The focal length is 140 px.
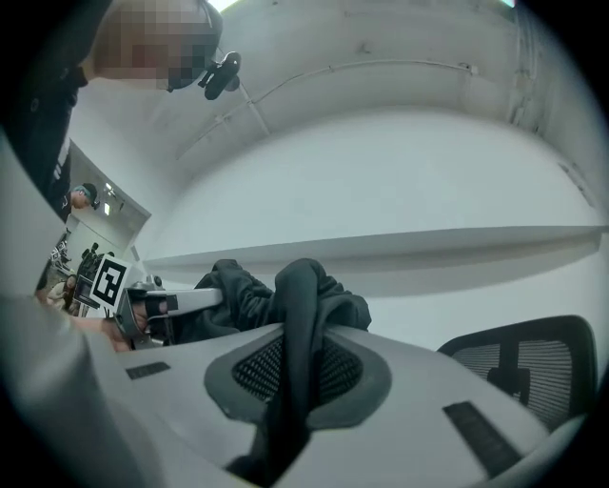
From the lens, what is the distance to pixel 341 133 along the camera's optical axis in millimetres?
808

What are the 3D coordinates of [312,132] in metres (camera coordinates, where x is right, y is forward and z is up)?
(0.062, 0.978, 0.917)

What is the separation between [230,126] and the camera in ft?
4.221

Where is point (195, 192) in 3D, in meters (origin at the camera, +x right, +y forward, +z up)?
(-1.164, 1.264, 0.577)

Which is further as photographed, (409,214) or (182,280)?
(182,280)

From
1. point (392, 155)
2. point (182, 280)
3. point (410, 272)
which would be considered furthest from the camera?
point (182, 280)

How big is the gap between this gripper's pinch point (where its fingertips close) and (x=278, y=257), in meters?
0.489

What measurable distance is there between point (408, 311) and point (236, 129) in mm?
2157

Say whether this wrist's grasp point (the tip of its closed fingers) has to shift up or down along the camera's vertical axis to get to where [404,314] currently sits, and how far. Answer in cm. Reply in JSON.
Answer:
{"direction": "down", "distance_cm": 16.3}

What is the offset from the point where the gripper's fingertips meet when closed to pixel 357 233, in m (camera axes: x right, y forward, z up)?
(0.161, 0.300, 0.091)

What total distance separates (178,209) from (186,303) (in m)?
1.709

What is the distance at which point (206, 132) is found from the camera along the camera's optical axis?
130.4 cm

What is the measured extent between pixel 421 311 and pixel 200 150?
2619mm

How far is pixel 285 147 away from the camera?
3.122ft

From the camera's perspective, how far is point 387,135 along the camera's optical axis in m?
0.640

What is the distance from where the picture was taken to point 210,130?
50.81 inches

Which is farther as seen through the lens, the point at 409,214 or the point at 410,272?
the point at 410,272

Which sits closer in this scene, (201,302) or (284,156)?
(201,302)

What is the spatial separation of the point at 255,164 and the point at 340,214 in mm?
871

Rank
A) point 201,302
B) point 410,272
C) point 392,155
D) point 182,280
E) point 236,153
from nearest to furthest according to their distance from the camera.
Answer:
point 201,302 < point 410,272 < point 392,155 < point 182,280 < point 236,153

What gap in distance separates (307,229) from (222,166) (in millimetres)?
1541

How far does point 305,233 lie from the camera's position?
46.7 cm

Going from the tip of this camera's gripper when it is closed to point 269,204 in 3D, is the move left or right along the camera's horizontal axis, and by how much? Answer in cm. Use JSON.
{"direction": "left", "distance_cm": 15.0}

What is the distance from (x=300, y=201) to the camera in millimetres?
559

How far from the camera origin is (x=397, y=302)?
1.327ft

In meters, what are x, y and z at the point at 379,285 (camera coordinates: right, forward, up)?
(0.255, 0.453, -0.135)

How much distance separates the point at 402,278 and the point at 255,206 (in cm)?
68.4
